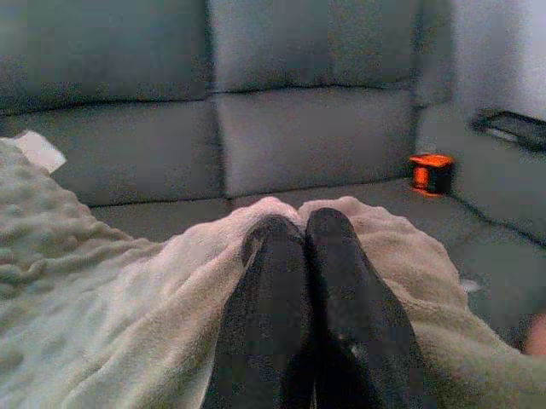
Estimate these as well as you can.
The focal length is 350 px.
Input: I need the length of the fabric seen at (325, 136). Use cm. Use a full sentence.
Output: In real life, the fabric seen at (325, 136) is about 53.8 cm long.
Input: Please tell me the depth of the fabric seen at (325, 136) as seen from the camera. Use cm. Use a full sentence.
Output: From the lens, the fabric seen at (325, 136) is about 93.7 cm away.
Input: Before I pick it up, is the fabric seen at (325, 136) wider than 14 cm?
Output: yes
